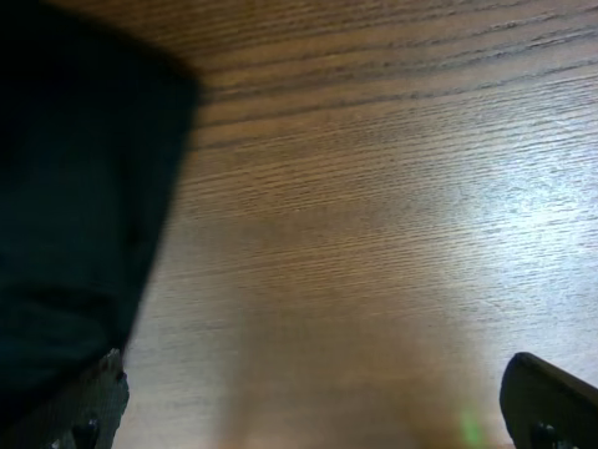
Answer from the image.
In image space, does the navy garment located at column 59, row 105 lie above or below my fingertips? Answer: above
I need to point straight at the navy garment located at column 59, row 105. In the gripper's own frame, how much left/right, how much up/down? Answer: 10.5 cm to the left, then 4.7 cm up
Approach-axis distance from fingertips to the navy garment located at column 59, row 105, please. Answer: 9.7 cm
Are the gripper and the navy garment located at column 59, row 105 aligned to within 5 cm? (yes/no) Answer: no
